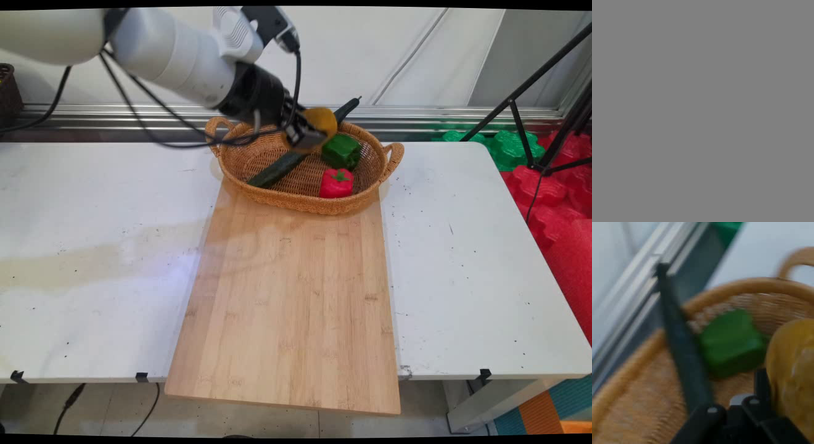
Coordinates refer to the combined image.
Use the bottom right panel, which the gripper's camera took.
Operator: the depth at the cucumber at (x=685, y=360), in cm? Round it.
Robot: 40 centimeters
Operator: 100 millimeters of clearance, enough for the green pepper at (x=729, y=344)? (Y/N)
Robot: Y
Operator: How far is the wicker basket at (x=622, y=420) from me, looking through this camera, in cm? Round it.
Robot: 43 centimeters
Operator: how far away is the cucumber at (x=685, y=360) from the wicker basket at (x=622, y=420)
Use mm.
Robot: 109 millimeters
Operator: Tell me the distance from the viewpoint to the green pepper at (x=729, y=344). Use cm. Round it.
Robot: 42 centimeters
